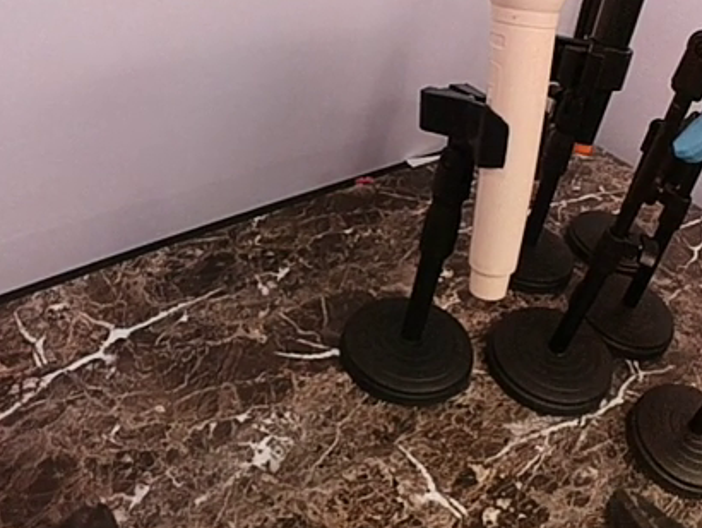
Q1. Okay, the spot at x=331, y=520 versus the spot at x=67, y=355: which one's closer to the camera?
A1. the spot at x=331, y=520

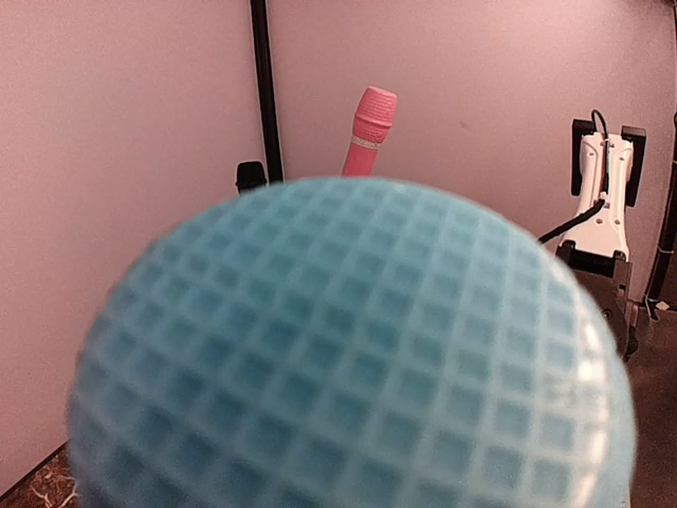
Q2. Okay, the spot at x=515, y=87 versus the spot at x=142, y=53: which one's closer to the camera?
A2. the spot at x=142, y=53

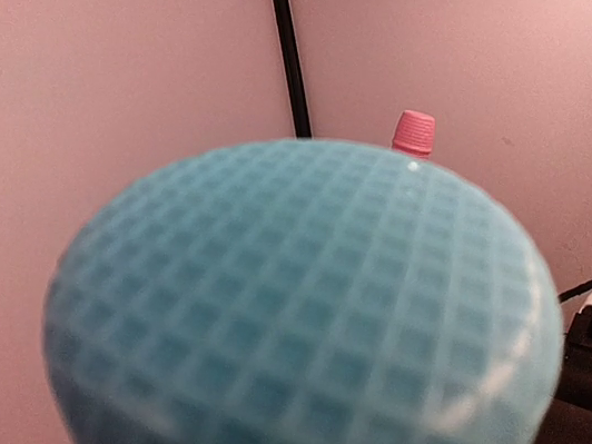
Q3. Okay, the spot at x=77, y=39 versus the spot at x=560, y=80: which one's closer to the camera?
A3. the spot at x=77, y=39

